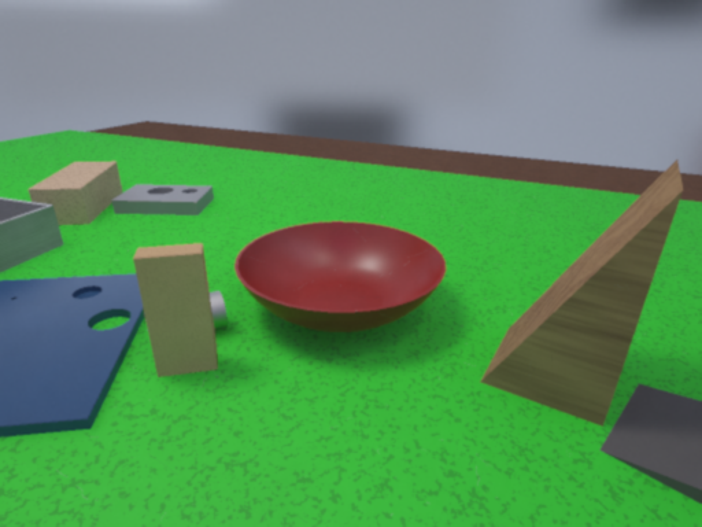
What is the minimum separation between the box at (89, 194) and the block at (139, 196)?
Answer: 0.8 inches
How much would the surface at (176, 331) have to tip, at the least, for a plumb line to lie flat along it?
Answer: 0 degrees
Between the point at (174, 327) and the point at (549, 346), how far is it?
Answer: 10.1 inches
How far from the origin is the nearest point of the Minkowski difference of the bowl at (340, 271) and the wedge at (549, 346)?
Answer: 2.7 inches
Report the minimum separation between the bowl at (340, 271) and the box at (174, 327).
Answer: 1.3 inches
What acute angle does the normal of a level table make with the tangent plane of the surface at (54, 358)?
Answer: 90 degrees
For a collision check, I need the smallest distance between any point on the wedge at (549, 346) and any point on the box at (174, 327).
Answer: 7.8 inches
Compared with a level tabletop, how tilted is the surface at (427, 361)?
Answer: 0 degrees
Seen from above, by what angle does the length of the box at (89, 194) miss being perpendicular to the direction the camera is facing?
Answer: 82 degrees
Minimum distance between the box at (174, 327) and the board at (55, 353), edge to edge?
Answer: 1.2 inches
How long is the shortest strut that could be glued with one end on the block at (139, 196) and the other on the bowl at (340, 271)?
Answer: 8.9 inches
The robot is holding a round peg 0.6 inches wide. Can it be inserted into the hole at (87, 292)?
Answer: Yep
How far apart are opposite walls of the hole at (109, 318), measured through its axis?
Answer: 1.3 inches
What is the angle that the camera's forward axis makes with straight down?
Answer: 64 degrees
